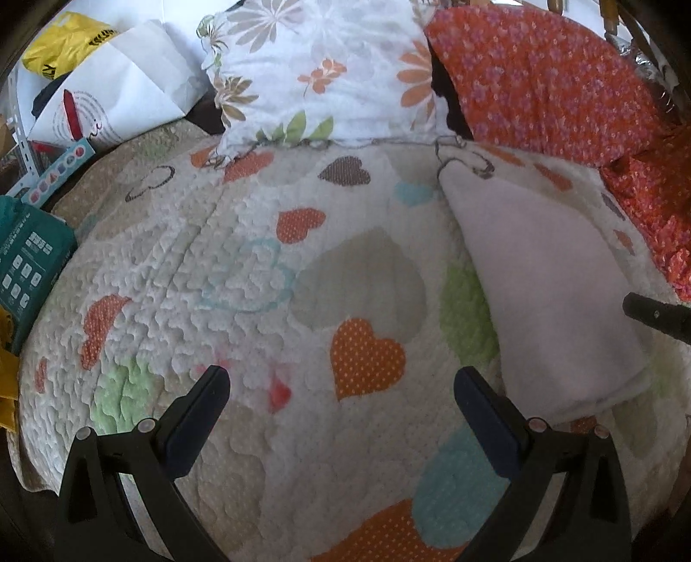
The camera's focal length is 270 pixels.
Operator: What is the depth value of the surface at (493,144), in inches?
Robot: around 17.8in
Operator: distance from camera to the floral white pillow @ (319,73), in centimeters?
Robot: around 32.0cm
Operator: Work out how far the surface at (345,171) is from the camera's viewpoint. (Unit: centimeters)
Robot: around 33.7cm
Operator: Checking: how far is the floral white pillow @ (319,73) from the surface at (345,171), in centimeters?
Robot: around 19.2cm
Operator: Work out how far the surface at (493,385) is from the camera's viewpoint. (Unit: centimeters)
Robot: around 15.4cm
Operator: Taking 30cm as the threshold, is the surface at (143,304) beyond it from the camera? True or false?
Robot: false
